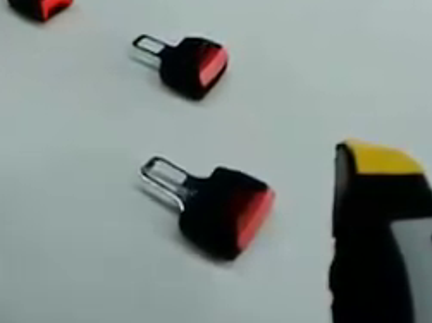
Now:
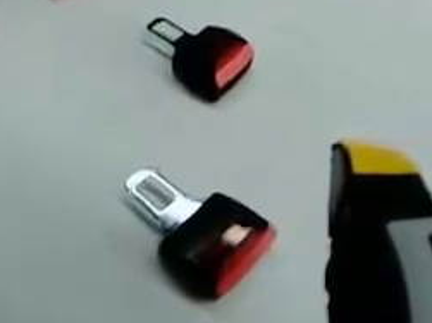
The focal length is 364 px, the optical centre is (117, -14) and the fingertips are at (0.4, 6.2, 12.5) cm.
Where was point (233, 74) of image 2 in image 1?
[213, 75]
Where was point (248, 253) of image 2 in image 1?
[255, 214]
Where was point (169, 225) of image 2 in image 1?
[184, 200]
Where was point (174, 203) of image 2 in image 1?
[184, 182]
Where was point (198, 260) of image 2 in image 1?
[214, 225]
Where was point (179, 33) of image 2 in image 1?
[161, 46]
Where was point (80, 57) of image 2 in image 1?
[75, 75]
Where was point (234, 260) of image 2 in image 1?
[244, 221]
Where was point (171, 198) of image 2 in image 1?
[179, 179]
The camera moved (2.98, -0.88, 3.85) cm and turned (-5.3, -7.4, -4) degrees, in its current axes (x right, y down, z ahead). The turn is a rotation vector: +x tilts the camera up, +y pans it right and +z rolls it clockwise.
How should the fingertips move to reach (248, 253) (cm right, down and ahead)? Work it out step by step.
In image 1: (255, 214)
Lens distortion: too large to triangulate
Depth ≈ 13.4 cm
Right of the camera ≈ 6.4 cm
Down from the camera ≈ 13.1 cm
Offset = (right, down, depth) - fingertips = (6.4, 13.1, 13.4) - (0.4, 6.2, 12.5) = (6.0, 6.9, 0.9) cm
Is that point where the fingertips would close? no
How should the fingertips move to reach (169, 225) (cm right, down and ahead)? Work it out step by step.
In image 1: (184, 200)
Lens distortion: too large to triangulate
Depth ≈ 16.6 cm
Right of the camera ≈ 2.8 cm
Down from the camera ≈ 13.1 cm
Offset = (right, down, depth) - fingertips = (2.8, 13.1, 16.6) - (0.4, 6.2, 12.5) = (2.4, 6.9, 4.1) cm
Is that point where the fingertips would close? no
